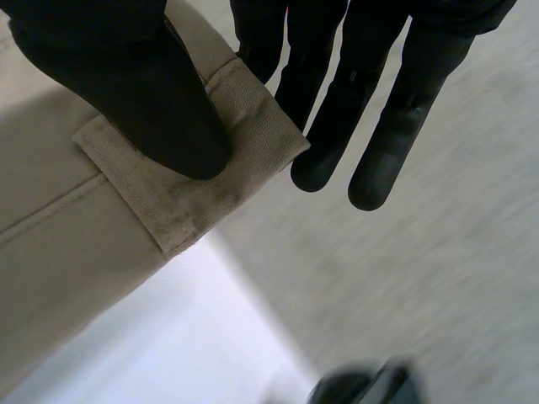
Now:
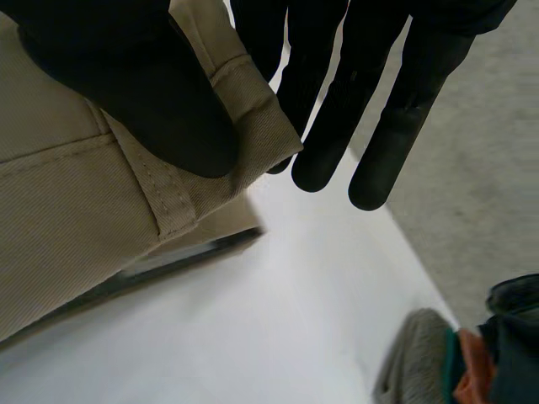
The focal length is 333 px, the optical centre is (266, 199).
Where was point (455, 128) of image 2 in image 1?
[298, 209]
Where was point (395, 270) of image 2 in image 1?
[247, 360]
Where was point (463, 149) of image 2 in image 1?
[308, 228]
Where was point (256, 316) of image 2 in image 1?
out of view
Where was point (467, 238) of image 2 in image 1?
[322, 309]
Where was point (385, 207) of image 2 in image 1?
[247, 285]
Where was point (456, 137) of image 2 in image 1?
[300, 217]
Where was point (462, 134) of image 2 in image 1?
[305, 214]
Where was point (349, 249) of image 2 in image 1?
[181, 360]
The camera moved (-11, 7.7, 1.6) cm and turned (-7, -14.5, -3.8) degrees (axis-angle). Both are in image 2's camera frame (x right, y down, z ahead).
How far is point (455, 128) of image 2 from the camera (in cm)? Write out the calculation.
Match in image 1: (298, 209)
Lens distortion: small
Without the rotation = (298, 209) rotated by (7, 14.5, 3.8) degrees = (388, 173)
Parallax in x = 388 - 455 = -67 px
Pixels from centre = 388 - 266 = 122 px
Depth = (focal length · move right - pixels from centre · move ahead) / parallax = (333 · (-11) - 122 · 1.6) / (-67) = (-3663 - 195.2) / (-67) = -3858.2 / (-67) = 57.6 cm
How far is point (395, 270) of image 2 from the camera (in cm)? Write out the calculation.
Match in image 1: (247, 360)
Lens distortion: small
Without the rotation = (247, 360) rotated by (7, 14.5, 3.8) degrees = (322, 315)
Parallax in x = 322 - 395 = -73 px
Pixels from centre = 322 - 266 = 56 px
Depth = (focal length · move right - pixels from centre · move ahead) / parallax = (333 · (-11) - 56 · 1.6) / (-73) = (-3663 - 89.6) / (-73) = -3752.6 / (-73) = 51.4 cm
